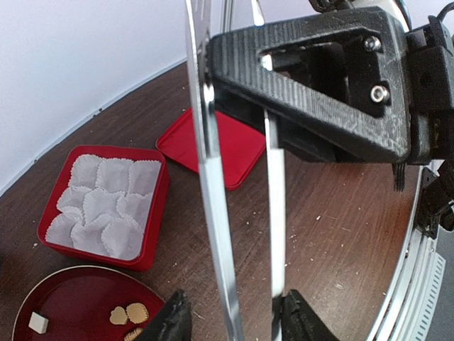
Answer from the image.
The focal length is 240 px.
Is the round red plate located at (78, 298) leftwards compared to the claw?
yes
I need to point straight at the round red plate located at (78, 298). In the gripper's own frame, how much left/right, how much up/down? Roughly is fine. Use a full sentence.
The in-plane displacement from the gripper axis to the round red plate located at (78, 298) amounts to 0.24 meters to the left and 0.19 meters down.
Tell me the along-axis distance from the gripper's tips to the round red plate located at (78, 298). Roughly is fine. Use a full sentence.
Along the gripper's pointing direction, the round red plate located at (78, 298) lies ahead of the fingertips by 0.11 meters.
